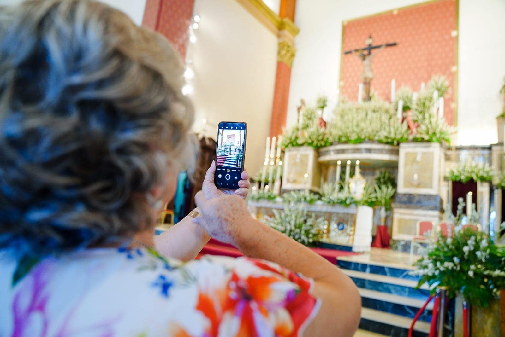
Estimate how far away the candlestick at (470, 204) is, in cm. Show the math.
Edges: (469, 191), (469, 218)
Actual size ≈ 33.7 cm
Size in the image = 218 - 191 = 27 px
Focal length ≈ 370 px
Depth = focal length × actual size / size in the image = 370 × 33.7 / 27 = 461.8 cm
